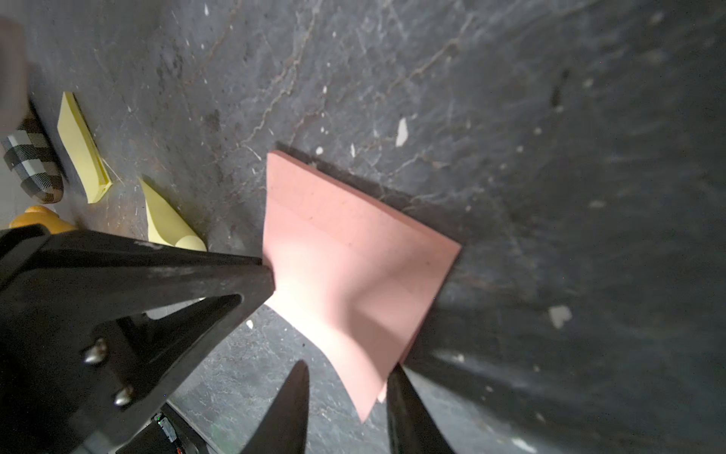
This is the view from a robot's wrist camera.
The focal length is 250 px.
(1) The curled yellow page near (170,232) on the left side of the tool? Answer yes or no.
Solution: yes
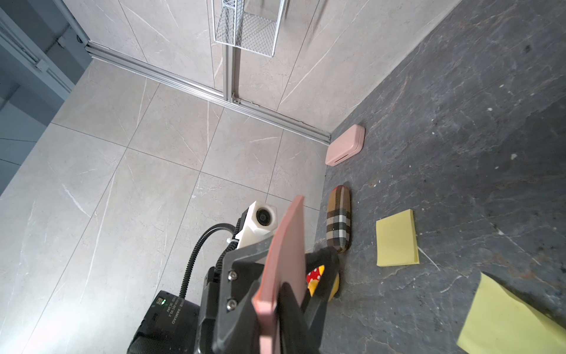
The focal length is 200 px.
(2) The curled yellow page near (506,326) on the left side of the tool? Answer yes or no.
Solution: no
